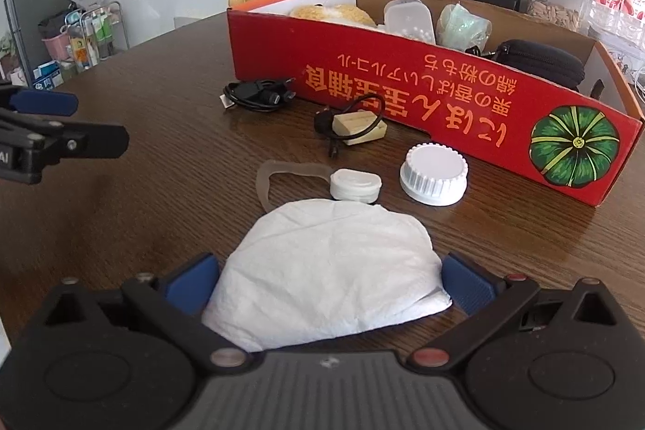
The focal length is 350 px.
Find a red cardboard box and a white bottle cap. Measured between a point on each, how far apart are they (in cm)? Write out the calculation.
Red cardboard box: at (555, 136), depth ≈ 17.7 cm
White bottle cap: at (432, 172), depth ≈ 18.7 cm
Gap in the image plane ≈ 8.3 cm
Depth gap = 18.7 − 17.7 = 1.0 cm
Distance = √(gap in the image plane² + depth gap²) = √(8.3² + 1.0²) = 8.4 cm
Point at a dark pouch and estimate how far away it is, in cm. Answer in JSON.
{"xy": [555, 65], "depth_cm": 19.6}
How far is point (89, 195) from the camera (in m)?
0.193
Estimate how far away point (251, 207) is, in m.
0.189
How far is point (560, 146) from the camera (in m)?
0.178
